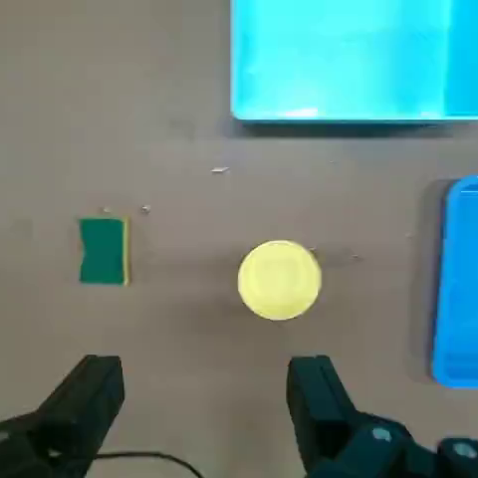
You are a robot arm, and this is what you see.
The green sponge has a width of 0.07m.
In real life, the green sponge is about 0.10m long.
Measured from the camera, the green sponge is 0.60m away.
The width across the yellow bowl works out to 0.12m.
